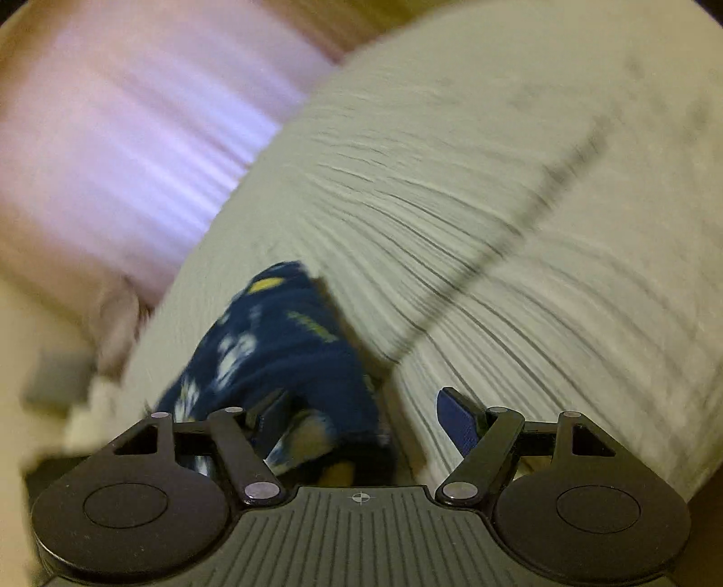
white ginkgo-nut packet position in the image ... No white ginkgo-nut packet in view.
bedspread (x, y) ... [497, 203]
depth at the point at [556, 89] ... 9.2 inches.
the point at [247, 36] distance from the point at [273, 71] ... 11.3 inches.
